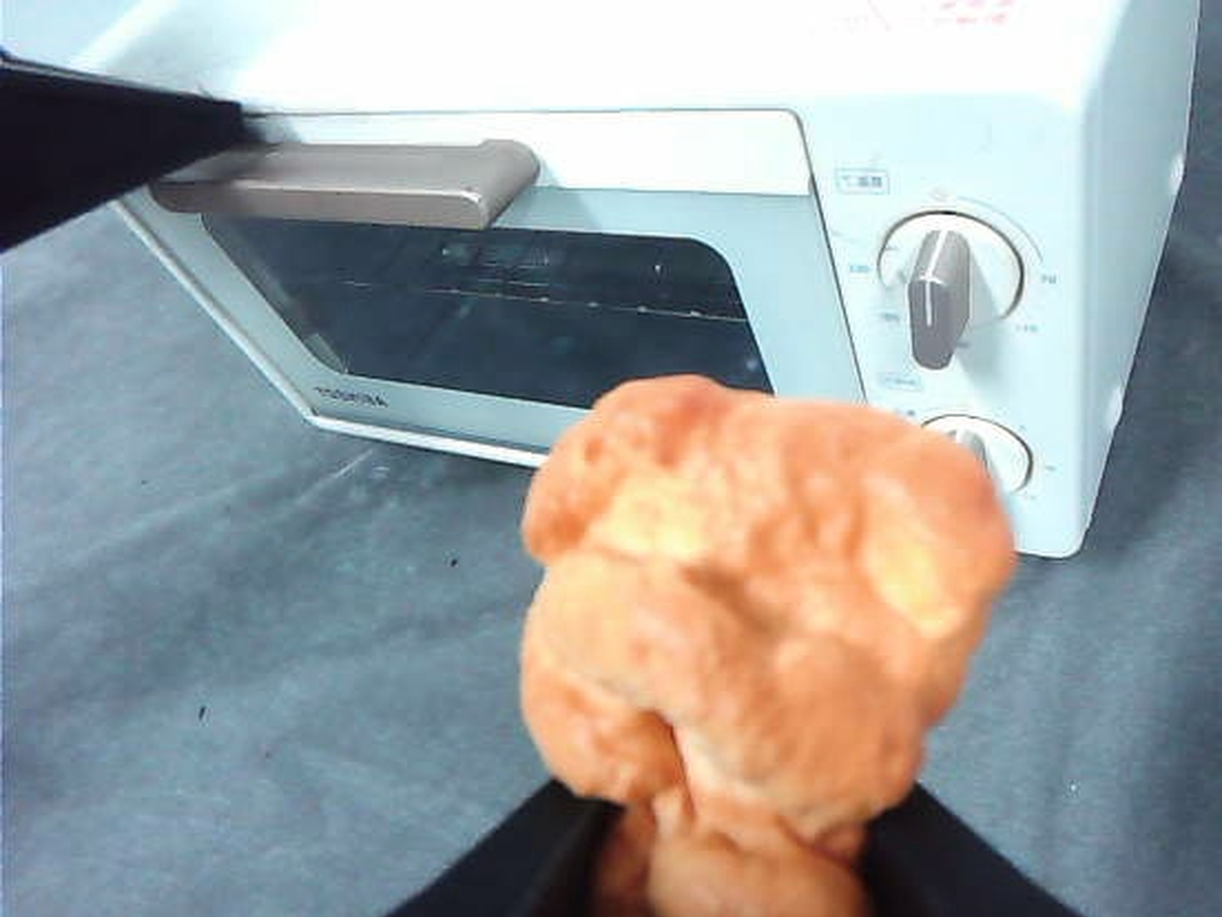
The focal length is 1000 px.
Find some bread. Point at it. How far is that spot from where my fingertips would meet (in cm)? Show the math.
Where the fingertips would meet: at (733, 768), depth ≈ 12.3 cm
Bread: at (775, 570), depth ≈ 9.9 cm
Forward = object depth - fingertip depth = 9.9 - 12.3 = -2.4 cm
Right of the fingertips ≈ 0.4 cm
Down from the fingertips ≈ -2.5 cm
Total distance = √(forward² + right² + down²) = √((-2.4)² + 0.4² + (-2.5)²) = 3.5 cm
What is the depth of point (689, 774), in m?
0.099
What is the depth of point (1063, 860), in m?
0.312
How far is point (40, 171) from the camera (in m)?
0.275
